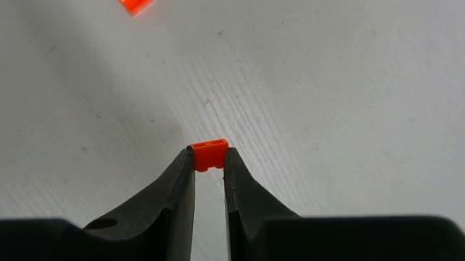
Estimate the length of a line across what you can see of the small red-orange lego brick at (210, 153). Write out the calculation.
Actual span ≈ 1.2 cm
Opposite edges: (209, 140), (211, 167)
Apparent span = √((211 - 209)² + (167 - 140)²) = 27 px
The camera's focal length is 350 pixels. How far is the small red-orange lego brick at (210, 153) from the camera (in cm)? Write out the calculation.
Depth = focal length × actual span / apparent span = 350 × 1.2 / 27 = 15.6 cm
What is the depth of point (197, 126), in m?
0.208
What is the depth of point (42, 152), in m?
0.190
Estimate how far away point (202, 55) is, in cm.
20.6
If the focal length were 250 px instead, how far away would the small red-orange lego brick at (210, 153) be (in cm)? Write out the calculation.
Depth = focal length × actual span / apparent span = 250 × 1.2 / 27 = 11.1 cm
